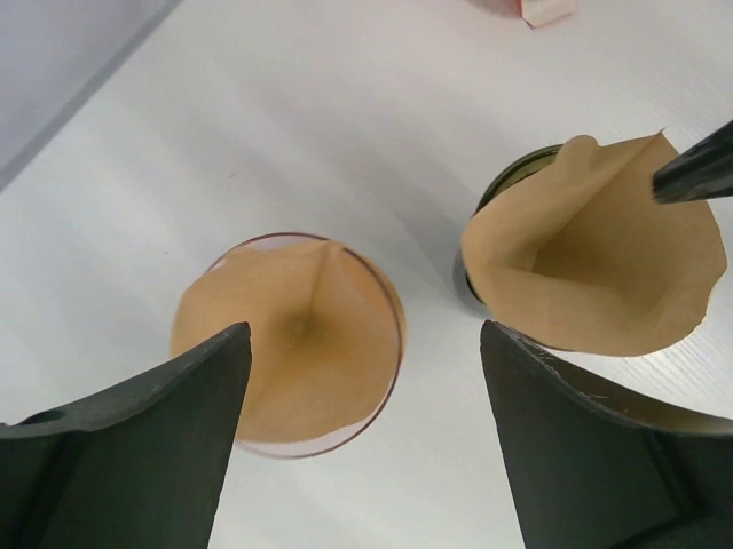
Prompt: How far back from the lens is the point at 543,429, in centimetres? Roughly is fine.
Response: 10

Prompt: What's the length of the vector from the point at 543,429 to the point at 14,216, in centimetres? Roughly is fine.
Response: 57

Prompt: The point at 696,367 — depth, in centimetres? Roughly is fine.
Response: 41

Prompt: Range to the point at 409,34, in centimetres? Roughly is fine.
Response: 45

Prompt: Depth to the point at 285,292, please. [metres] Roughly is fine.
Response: 0.26

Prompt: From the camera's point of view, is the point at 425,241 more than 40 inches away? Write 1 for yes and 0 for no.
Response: 0

